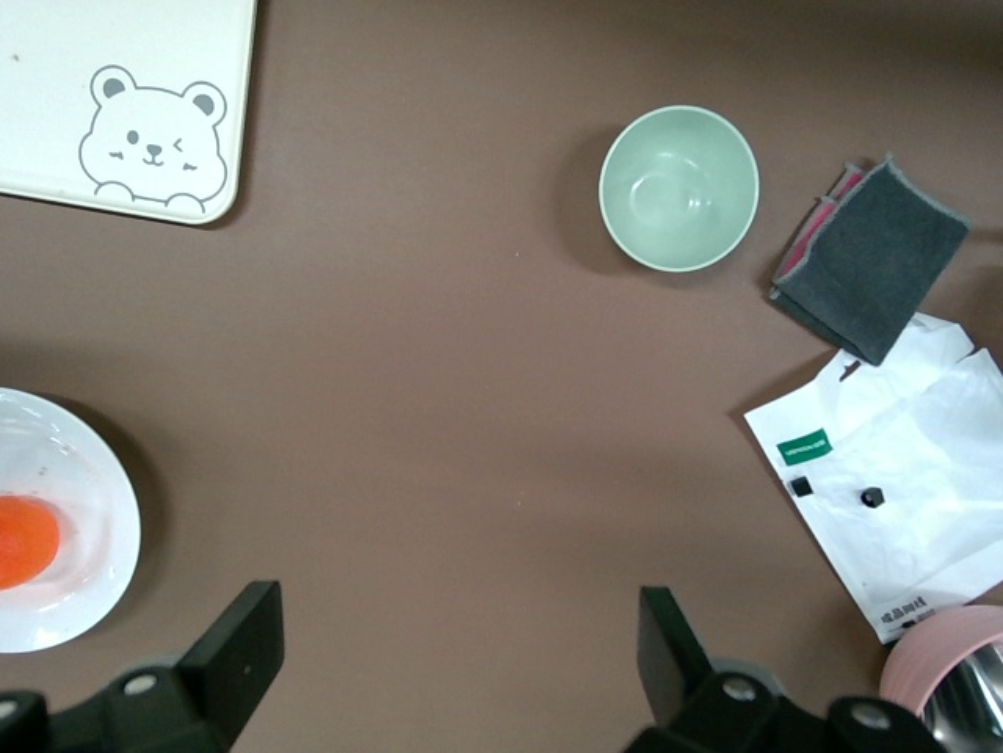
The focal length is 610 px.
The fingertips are 0.361 metres off the work surface.
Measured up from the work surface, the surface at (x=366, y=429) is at 0.000 metres.
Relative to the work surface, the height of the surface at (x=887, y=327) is 0.016 metres.
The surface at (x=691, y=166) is 0.020 metres above the work surface.
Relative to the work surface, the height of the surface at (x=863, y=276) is 0.015 metres.
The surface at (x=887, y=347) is 0.016 metres above the work surface.
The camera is 0.515 metres above the work surface.
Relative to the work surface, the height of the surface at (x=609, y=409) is 0.000 metres.
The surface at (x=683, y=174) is 0.016 metres above the work surface.
